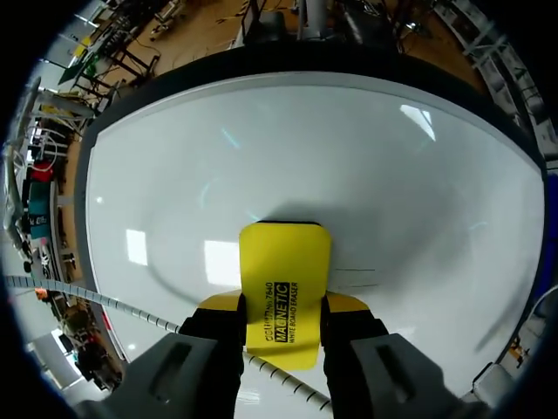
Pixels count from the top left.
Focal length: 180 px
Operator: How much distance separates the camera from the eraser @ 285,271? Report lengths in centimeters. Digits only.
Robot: 9.0
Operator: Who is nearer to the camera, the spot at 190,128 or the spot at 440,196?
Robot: spot at 440,196
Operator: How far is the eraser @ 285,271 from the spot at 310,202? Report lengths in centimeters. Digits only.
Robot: 4.9
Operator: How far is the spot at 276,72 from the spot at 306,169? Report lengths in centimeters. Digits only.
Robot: 9.1
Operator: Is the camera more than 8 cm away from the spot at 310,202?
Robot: yes
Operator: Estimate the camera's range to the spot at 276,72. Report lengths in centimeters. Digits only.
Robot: 12.0
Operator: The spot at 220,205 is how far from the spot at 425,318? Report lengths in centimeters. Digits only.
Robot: 20.1
